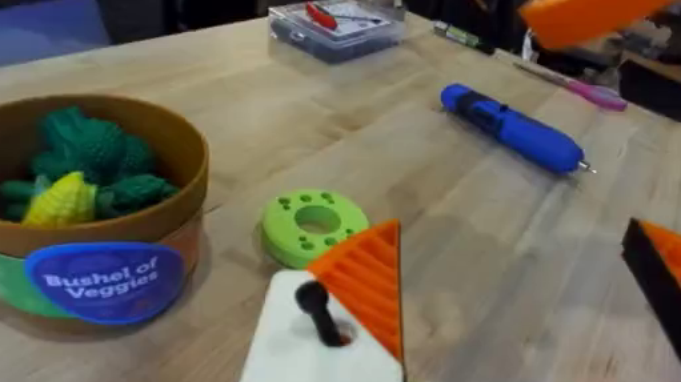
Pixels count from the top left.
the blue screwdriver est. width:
4.4 cm
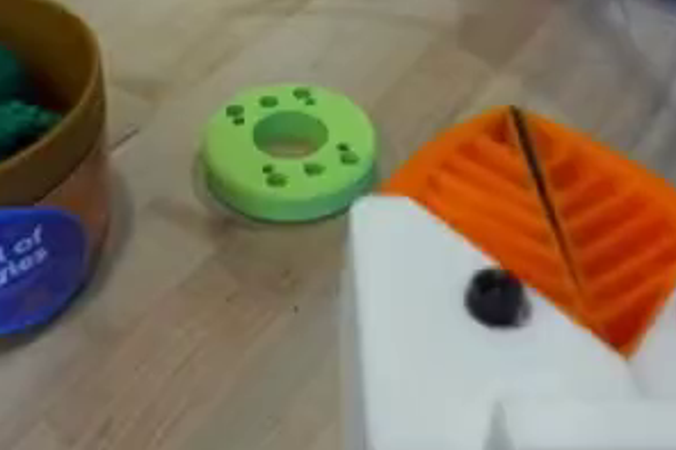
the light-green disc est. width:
8.5 cm
